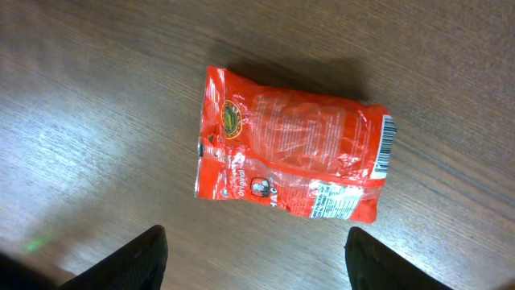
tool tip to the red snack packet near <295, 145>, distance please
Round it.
Around 9cm
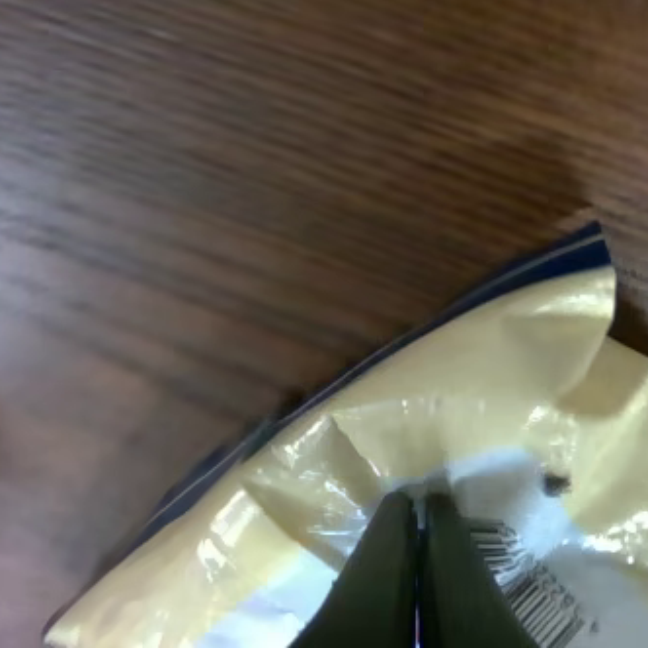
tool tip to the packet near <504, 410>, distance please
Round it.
Around 2cm
